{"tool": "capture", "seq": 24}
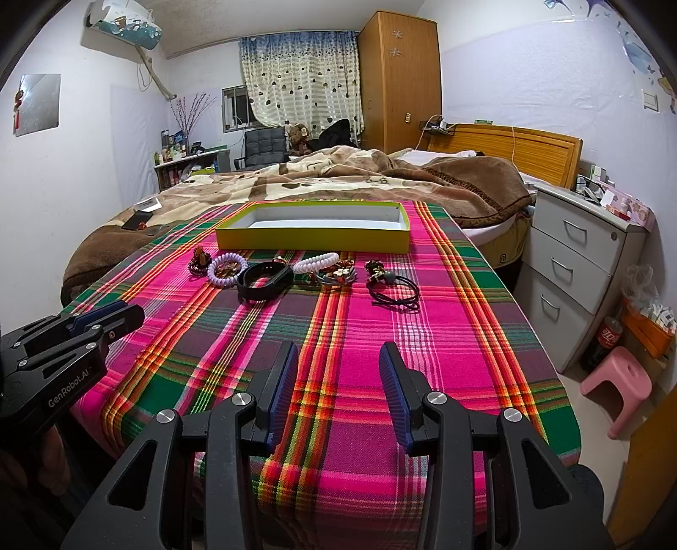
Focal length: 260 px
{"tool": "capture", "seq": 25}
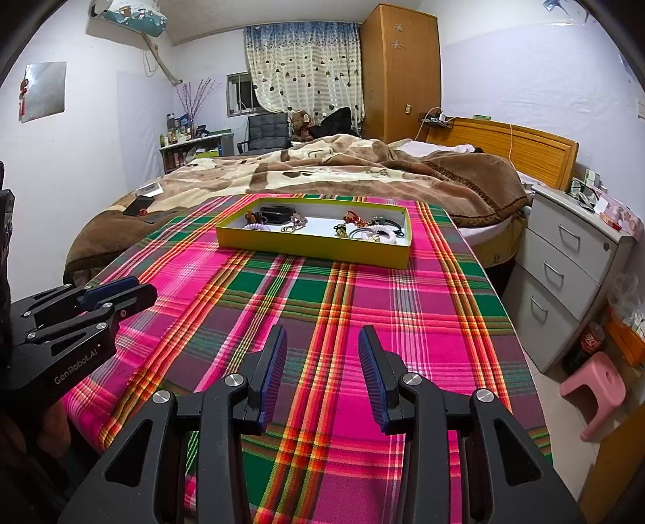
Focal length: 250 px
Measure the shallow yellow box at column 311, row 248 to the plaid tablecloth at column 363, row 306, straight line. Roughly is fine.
The Euclidean distance from the shallow yellow box at column 311, row 248 to the plaid tablecloth at column 363, row 306 measures 11 centimetres.
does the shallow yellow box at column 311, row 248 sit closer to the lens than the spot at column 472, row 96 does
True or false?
true
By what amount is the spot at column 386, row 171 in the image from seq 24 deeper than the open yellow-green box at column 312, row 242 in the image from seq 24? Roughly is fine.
Behind the open yellow-green box at column 312, row 242 in the image from seq 24, at a greater camera distance, sits the spot at column 386, row 171 in the image from seq 24, by 95 centimetres.
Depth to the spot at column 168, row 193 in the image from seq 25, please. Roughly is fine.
The distance between the lens and the spot at column 168, row 193 in the image from seq 25 is 85 centimetres.
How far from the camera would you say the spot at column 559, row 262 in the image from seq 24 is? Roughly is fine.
The spot at column 559, row 262 in the image from seq 24 has a depth from the camera of 64 centimetres.
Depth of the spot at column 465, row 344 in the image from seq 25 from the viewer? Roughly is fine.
The estimated depth of the spot at column 465, row 344 in the image from seq 25 from the camera is 20 centimetres.
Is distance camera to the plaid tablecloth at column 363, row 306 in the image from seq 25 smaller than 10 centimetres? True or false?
false
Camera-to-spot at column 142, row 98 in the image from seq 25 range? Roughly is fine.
The spot at column 142, row 98 in the image from seq 25 appears at a camera distance of 150 centimetres.
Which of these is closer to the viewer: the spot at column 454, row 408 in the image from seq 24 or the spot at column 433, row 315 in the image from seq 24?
Between the spot at column 454, row 408 in the image from seq 24 and the spot at column 433, row 315 in the image from seq 24, the one more in the foreground is the spot at column 454, row 408 in the image from seq 24.
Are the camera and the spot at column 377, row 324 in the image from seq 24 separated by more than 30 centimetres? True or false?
false
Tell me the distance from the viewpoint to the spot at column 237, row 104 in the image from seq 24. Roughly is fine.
The spot at column 237, row 104 in the image from seq 24 has a depth from the camera of 225 centimetres.
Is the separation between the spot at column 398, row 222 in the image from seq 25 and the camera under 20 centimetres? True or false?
false
